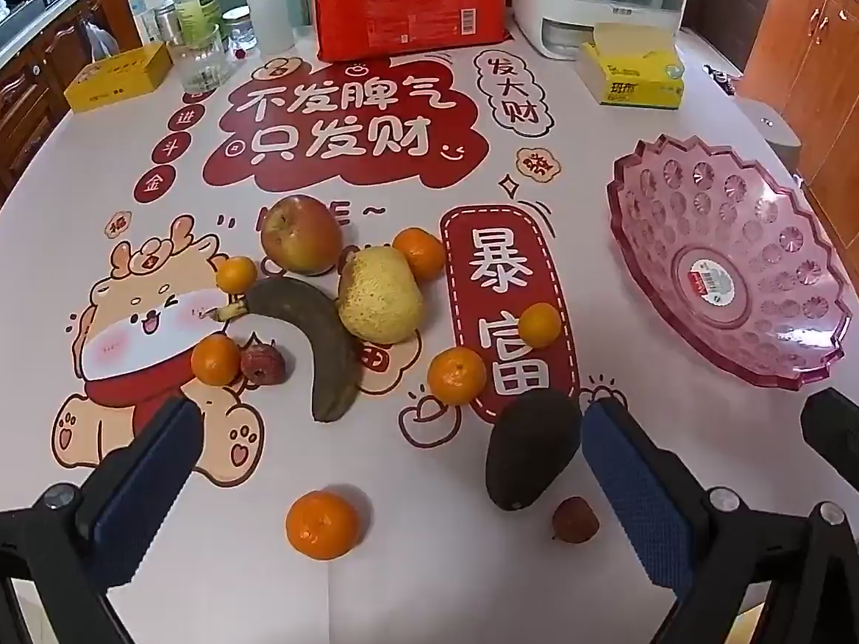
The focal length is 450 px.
from the camera's view, the yellow tissue box seen at 130,74 is, relative to the red apple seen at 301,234, on the left.
toward the yellow tissue box seen at 130,74, the camera-relative depth direction for the red apple: farther
The way the yellow tissue box seen at 130,74 must go, vertically in the frame, to land at the red apple is down.
